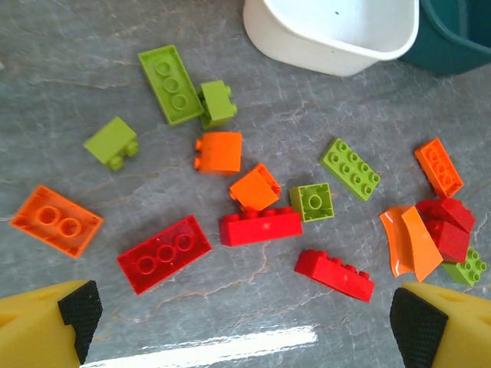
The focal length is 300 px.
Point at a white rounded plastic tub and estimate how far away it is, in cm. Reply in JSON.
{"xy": [301, 34], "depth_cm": 23.3}
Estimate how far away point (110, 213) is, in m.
0.237
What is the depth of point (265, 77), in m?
0.295
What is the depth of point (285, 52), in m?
0.271
